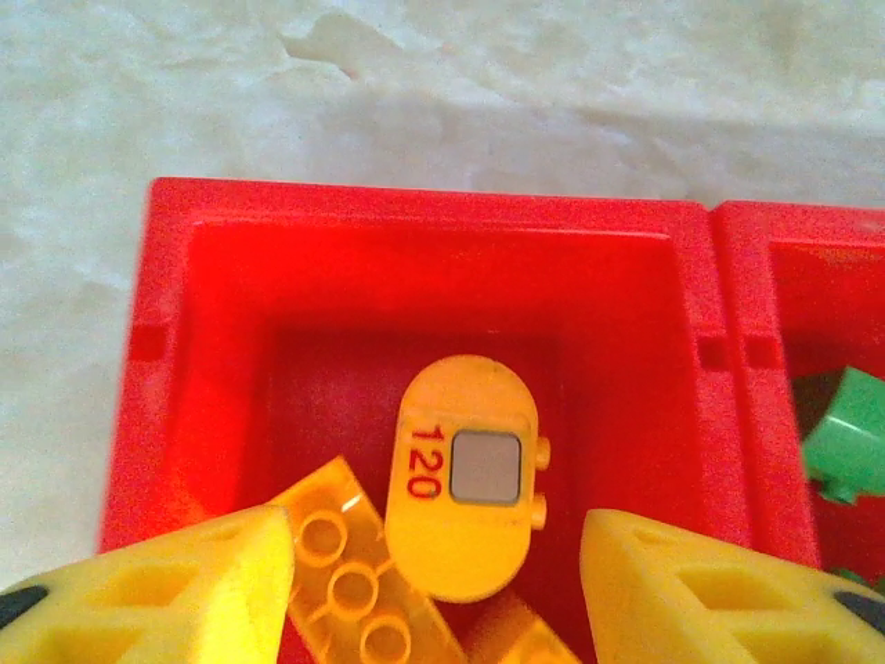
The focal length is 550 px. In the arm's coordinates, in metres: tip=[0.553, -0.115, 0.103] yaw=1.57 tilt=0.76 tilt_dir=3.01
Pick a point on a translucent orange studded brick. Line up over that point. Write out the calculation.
Translucent orange studded brick: pixel (347, 588)
Spot straight below the gripper: (413, 523)
Gap right in the picture ≈ -0.016 m
Gap up in the picture ≈ -0.017 m
Picture right, in the arm's axes = (cos(yaw), sin(yaw)) = (cos(1.57), sin(1.57)) = (0.001, 1.000)
Picture up, in the arm's axes = (-sin(yaw), cos(yaw)) = (-1.000, 0.001)
Move = gap right · picture right + gap up · picture up = -0.016 · (0.001, 1.000) + (-0.017) · (-1.000, 0.001) = (0.017, -0.016) m
Target = tip + move = (0.553, -0.115) + (0.017, -0.016) = (0.570, -0.131) m
Distance to move = √(0.017² + (-0.016)²) = 0.023 m
Lined up before the move (within 0.02 m)? 0.023 ≥ 0.02, so no
